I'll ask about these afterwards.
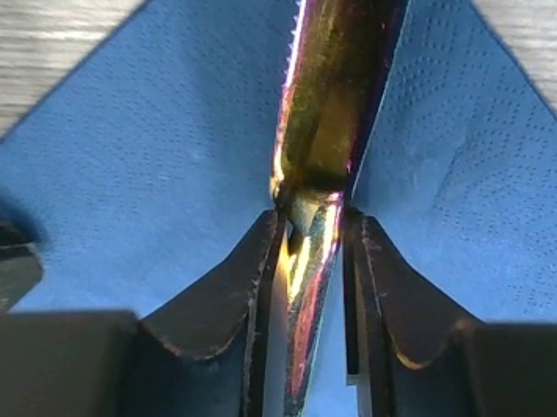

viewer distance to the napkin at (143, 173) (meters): 0.156
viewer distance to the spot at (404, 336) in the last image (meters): 0.077
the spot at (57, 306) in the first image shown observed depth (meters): 0.198
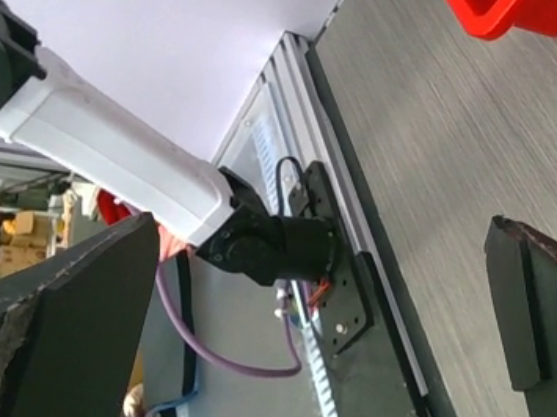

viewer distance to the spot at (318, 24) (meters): 0.773
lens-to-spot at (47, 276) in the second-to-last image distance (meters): 0.189
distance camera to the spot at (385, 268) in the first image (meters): 0.107
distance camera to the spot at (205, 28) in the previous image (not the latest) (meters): 0.126
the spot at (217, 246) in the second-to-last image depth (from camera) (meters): 0.170
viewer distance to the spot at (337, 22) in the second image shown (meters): 0.672
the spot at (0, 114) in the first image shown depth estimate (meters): 0.151
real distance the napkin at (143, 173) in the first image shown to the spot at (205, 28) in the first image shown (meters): 0.045
